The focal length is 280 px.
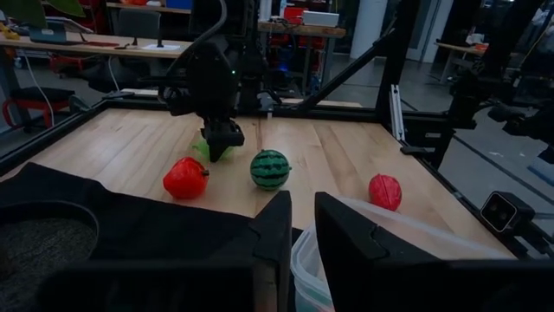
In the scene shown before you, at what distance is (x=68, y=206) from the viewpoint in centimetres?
23.7

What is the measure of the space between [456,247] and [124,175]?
0.462 m

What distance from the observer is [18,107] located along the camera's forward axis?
2321mm

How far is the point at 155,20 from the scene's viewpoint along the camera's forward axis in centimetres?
280.6

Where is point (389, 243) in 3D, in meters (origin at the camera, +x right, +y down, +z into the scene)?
(0.026, 0.020, 0.066)

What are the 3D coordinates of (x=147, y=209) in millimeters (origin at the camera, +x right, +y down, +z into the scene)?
(-175, 67, 371)

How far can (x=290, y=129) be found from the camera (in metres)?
0.703

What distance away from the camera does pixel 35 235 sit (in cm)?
22.0

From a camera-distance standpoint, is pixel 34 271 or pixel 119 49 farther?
pixel 119 49

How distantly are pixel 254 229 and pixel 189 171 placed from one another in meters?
0.341

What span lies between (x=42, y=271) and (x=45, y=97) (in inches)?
113.35

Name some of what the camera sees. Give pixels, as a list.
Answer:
- fruit (204, 150)

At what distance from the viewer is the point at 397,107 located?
73.5 centimetres

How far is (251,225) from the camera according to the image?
0.076 m

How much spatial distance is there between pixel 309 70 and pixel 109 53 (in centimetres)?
213.2

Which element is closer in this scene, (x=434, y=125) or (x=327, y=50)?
(x=434, y=125)

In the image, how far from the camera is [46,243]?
215 millimetres

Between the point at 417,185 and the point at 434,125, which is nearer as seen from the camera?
the point at 417,185
